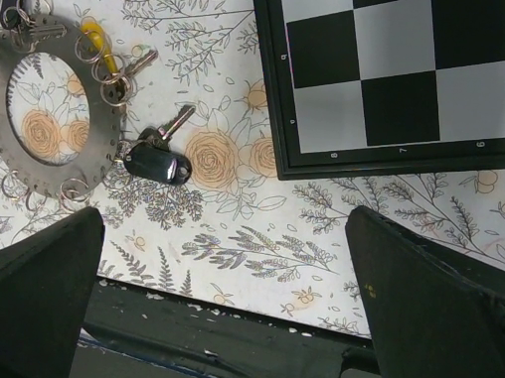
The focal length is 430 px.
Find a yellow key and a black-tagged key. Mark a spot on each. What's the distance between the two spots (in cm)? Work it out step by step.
Yellow key: pixel (91, 30), depth ≈ 29.7 cm
Black-tagged key: pixel (153, 164), depth ≈ 29.4 cm
Offset across the image ≈ 10.3 cm
Depth offset = 29.7 - 29.4 = 0.3 cm
Distance = √(offset across the image² + depth offset²) = √(10.3² + 0.3²) = 10.3 cm
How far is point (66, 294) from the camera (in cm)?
11.5
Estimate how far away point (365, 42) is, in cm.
21.7
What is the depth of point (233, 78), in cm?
26.9
